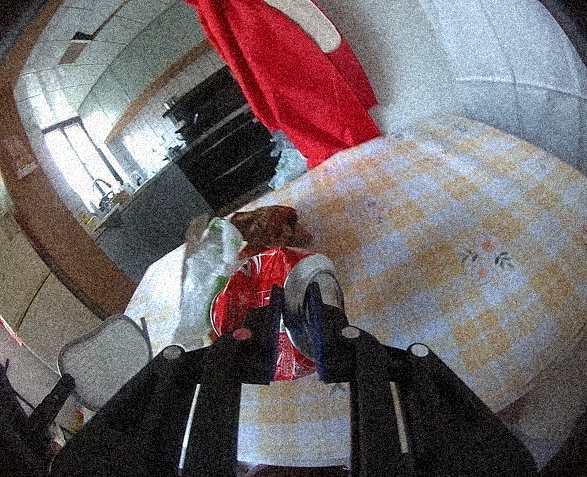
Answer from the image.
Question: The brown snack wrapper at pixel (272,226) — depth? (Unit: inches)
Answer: 12.5

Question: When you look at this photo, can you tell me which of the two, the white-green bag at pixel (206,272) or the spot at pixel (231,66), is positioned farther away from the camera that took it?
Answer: spot at pixel (231,66)

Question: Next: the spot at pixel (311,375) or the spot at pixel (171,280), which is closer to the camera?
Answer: spot at pixel (311,375)

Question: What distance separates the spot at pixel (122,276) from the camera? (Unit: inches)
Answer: 44.4

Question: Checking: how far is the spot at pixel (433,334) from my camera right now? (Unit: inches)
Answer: 6.6

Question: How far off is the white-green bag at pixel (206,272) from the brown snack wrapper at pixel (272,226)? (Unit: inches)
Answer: 4.6

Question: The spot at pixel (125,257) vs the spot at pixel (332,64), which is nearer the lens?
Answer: spot at pixel (332,64)

